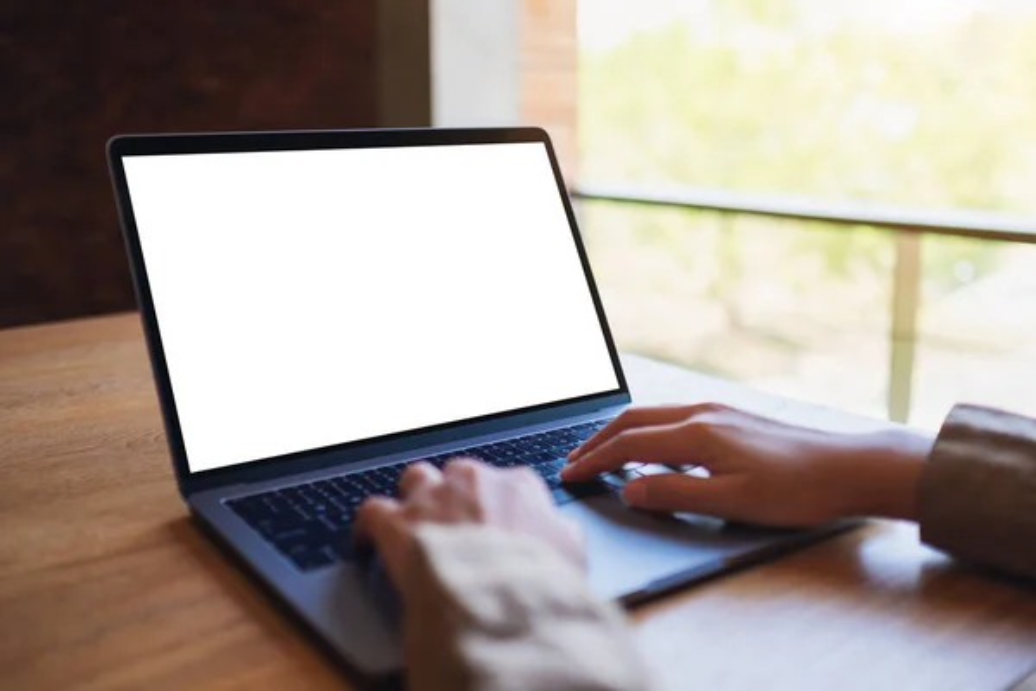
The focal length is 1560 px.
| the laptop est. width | 29 cm |
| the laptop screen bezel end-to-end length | 29 cm |
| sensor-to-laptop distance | 89 cm |
